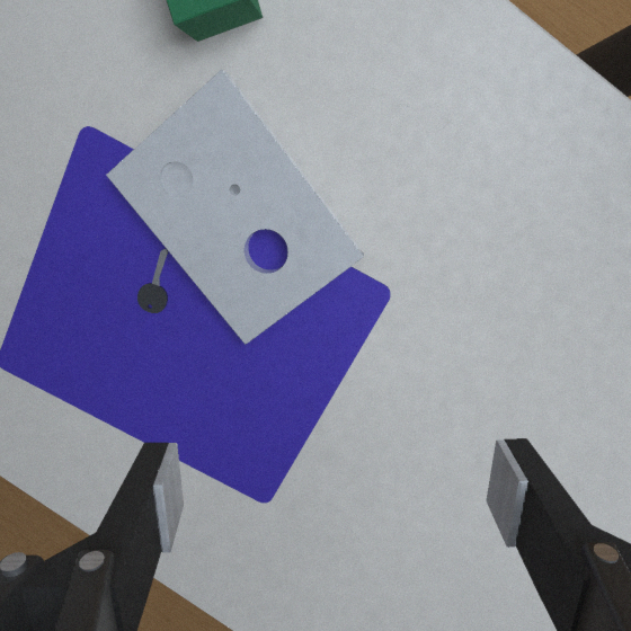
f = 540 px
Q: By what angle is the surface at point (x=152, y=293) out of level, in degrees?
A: About 0 deg.
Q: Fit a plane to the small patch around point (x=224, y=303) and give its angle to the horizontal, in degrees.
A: About 0 deg.
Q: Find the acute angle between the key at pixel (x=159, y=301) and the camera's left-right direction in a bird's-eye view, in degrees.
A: About 71 deg.
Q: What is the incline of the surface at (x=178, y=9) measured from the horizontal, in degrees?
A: About 0 deg.
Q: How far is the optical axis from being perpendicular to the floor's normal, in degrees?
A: About 74 deg.
